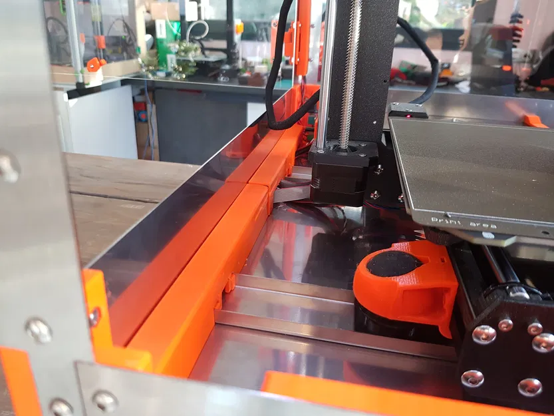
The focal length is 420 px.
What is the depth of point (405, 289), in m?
0.228
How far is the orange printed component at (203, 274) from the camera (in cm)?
28.1
